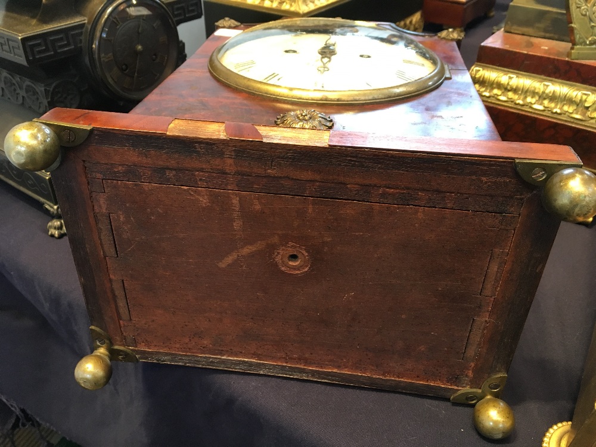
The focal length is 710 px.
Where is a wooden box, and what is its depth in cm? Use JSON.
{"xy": [306, 233], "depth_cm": 46.7}
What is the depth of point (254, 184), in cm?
45.3
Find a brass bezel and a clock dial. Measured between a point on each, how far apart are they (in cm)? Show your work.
Brass bezel: pixel (324, 94), depth ≈ 51.7 cm
Clock dial: pixel (327, 61), depth ≈ 57.0 cm
Offset across the image ≈ 3.6 cm
Depth offset = 57.0 - 51.7 = 5.3 cm
Distance = √(offset across the image² + depth offset²) = √(3.6² + 5.3²) = 6.4 cm
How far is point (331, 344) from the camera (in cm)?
51.9
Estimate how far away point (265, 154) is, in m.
0.439
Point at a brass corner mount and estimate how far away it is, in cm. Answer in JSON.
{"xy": [41, 143], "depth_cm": 43.7}
